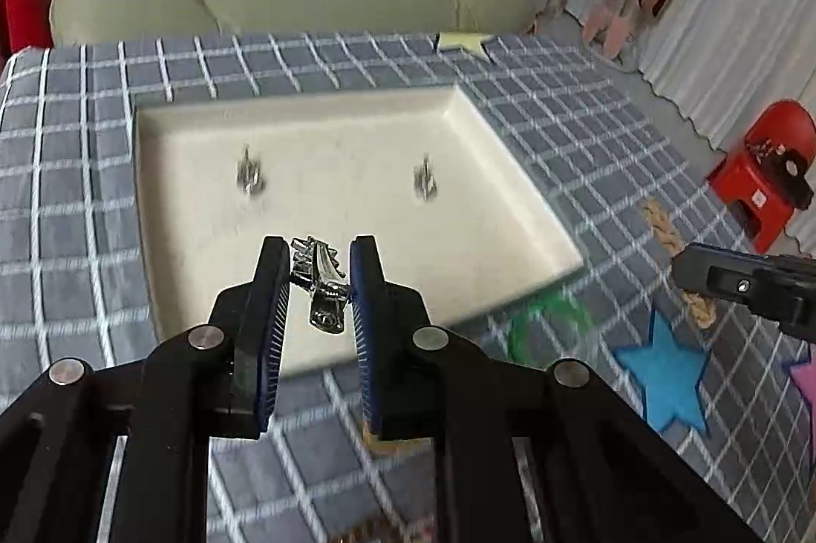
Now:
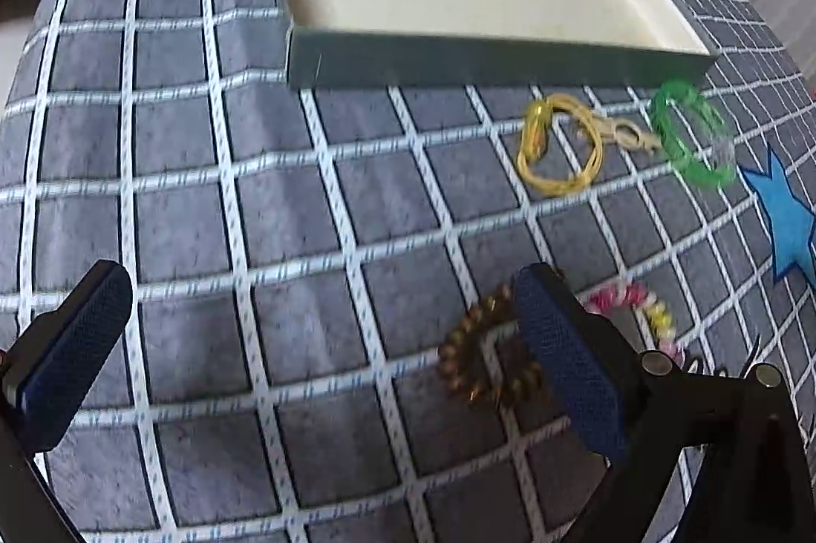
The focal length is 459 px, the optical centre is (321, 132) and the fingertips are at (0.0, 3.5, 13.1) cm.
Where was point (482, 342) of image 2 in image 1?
out of view
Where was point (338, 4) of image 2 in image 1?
[207, 302]
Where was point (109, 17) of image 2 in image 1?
[22, 321]
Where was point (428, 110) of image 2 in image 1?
[285, 398]
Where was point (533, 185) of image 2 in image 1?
[377, 446]
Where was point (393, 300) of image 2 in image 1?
out of view
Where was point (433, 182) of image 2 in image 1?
[290, 459]
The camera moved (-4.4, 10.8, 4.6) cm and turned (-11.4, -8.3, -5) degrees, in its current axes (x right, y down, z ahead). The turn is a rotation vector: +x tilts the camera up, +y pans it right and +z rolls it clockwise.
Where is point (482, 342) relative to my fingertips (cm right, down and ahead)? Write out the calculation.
In image 1: out of view, so can't triangulate
Depth ≈ 14.1 cm
Right of the camera ≈ 5.6 cm
Down from the camera ≈ 7.3 cm
Offset = (right, down, depth) - fingertips = (5.6, 7.3, 14.1) - (0.0, 3.5, 13.1) = (5.6, 3.8, 1.0) cm
If I closed now, would that point be between the fingertips? no
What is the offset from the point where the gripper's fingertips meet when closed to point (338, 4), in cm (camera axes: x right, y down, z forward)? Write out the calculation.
In image 1: (207, 302)
Lens distortion: too large to triangulate
Depth ≈ 22.8 cm
Right of the camera ≈ 0.9 cm
Down from the camera ≈ -6.6 cm
Offset = (right, down, depth) - fingertips = (0.9, -6.6, 22.8) - (0.0, 3.5, 13.1) = (0.9, -10.1, 9.7) cm
If I closed now, would that point be between the fingertips? no
